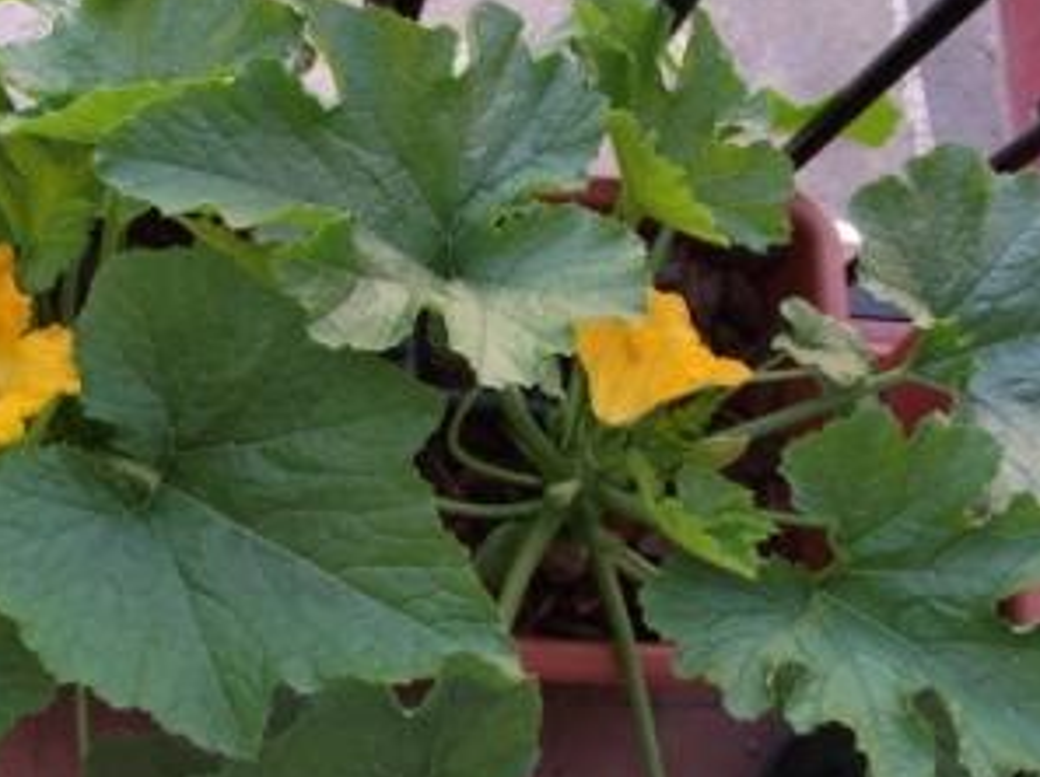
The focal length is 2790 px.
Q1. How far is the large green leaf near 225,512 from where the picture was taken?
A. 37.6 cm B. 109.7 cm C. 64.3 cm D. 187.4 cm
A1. B

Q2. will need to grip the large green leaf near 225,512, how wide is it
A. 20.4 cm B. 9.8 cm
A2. A

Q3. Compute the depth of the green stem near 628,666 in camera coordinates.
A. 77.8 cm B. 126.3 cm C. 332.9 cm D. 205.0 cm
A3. B

